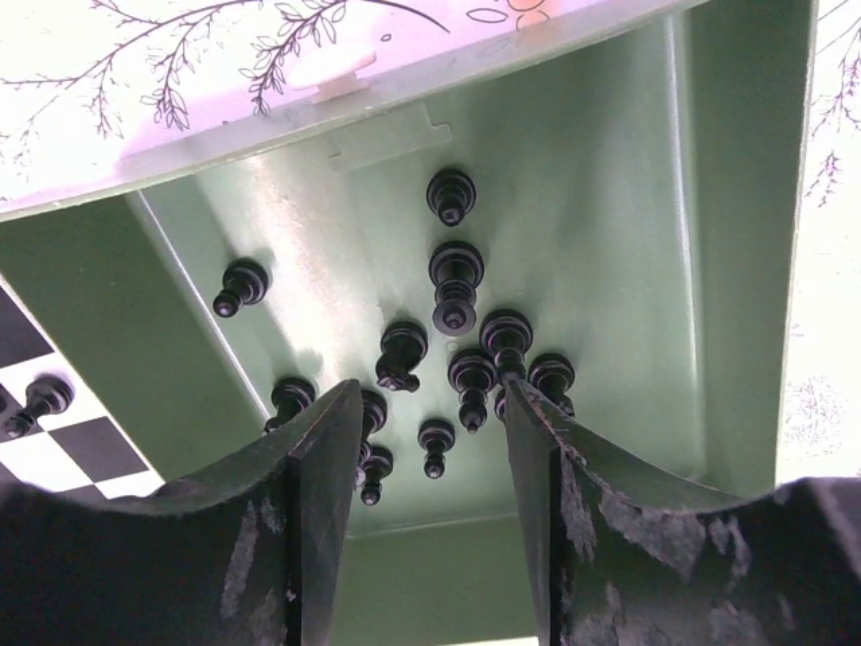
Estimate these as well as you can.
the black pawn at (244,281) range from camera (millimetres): 181
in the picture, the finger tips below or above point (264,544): above
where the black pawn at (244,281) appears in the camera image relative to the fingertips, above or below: above
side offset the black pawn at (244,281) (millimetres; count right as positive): -64
